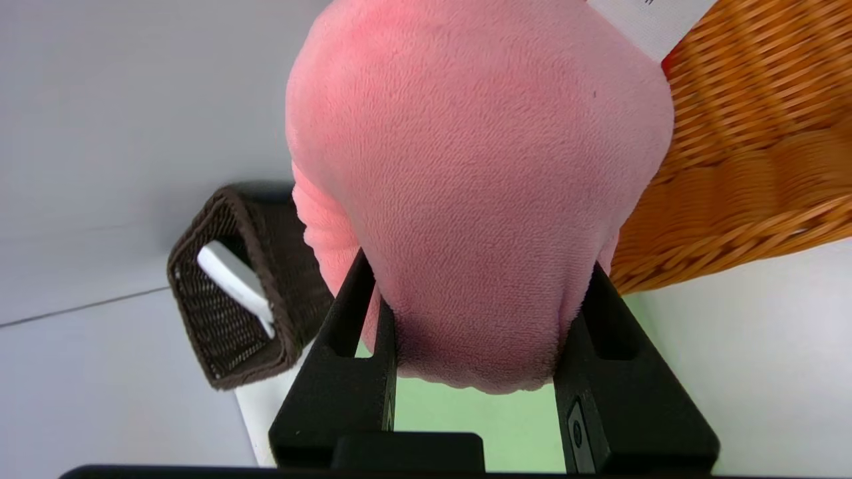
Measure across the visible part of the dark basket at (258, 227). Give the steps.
Physical size ≈ 19.8 cm
Opposite edges: (212, 196), (282, 371)
Size in the image = sqrt((282 - 212)^2 + (371 - 196)^2) = 188 px
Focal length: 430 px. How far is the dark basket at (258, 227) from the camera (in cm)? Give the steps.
Distance from the camera = focal length * physical size / size in the image = 430 * 19.8 / 188 = 45.3 cm
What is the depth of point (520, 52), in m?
0.076
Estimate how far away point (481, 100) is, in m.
0.075
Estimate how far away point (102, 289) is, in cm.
65.5
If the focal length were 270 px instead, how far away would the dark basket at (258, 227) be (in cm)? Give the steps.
Distance from the camera = focal length * physical size / size in the image = 270 * 19.8 / 188 = 28.4 cm
